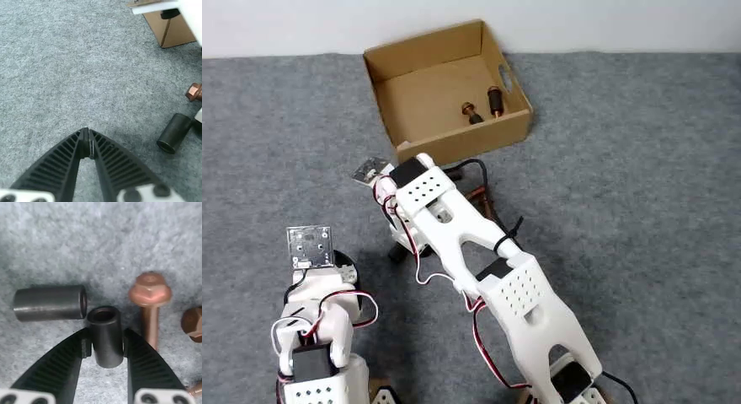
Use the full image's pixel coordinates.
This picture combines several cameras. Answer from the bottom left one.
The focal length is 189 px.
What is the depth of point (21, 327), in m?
0.12
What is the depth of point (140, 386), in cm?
8.2
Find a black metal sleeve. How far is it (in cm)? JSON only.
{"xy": [105, 328], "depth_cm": 9.4}
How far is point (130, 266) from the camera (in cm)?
9.7
